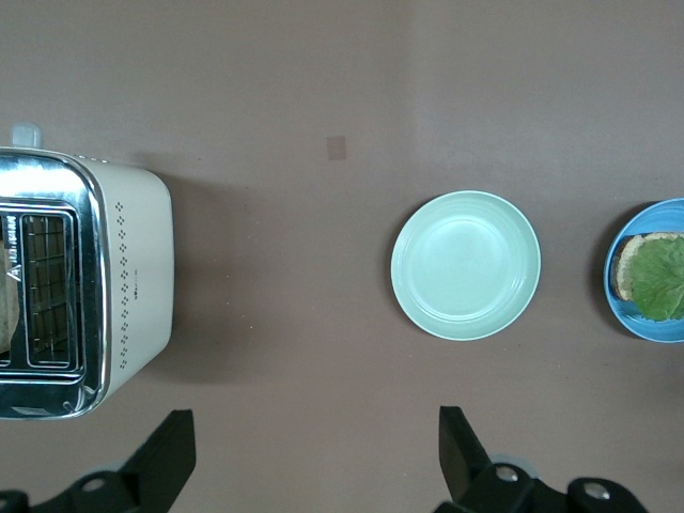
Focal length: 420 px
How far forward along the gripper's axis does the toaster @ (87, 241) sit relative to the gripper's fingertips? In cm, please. 20.4 centimetres.
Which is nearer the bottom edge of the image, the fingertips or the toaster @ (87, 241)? The fingertips are nearer the bottom of the image than the toaster @ (87, 241).
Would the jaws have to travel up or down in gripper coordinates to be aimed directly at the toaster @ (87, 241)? In the gripper frame, pointing straight at the toaster @ (87, 241) requires the gripper to move up.
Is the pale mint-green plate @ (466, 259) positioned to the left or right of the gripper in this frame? My answer: right.
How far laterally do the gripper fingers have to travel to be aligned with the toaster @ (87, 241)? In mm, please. For the toaster @ (87, 241): 218 millimetres to the left.
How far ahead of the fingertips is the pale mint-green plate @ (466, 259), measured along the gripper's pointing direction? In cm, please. Around 39.5 centimetres forward.
